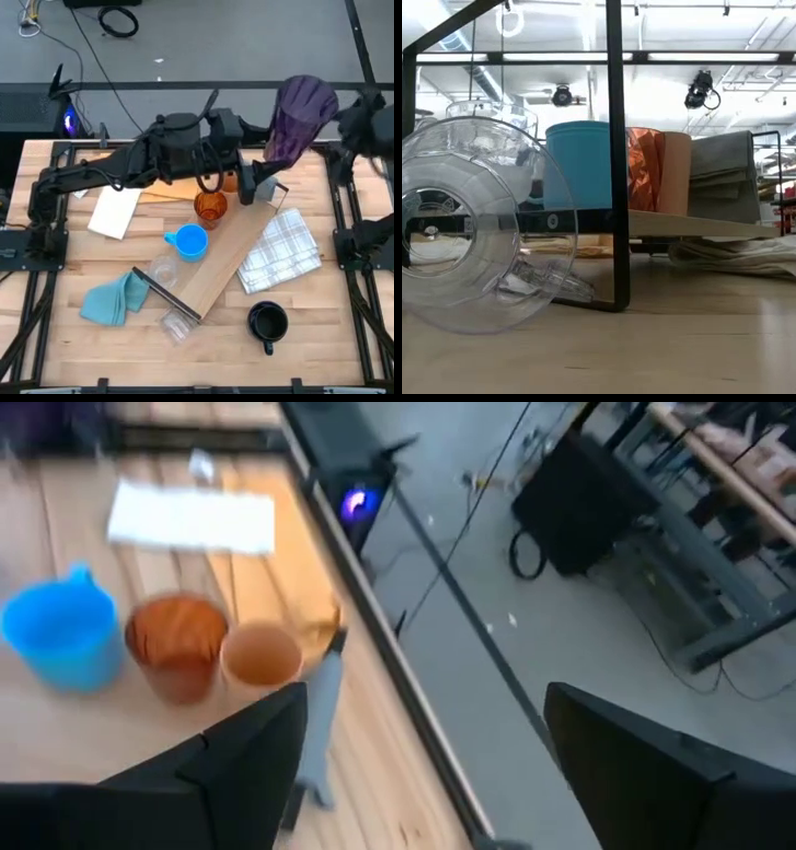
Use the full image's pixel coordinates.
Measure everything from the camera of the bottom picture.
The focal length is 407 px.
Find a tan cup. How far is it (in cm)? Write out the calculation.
Position in the image: (259, 655)
Edges: (225, 674), (294, 639)
Span in the image = √((294 - 225)² + (674 - 639)²) = 77 px
Real span ≈ 7.4 cm
Distance = focal length × real span / span in the image = 407 × 7.4 / 77 = 39.1 cm
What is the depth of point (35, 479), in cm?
58.5
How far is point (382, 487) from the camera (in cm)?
127.1
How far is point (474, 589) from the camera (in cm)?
209.3
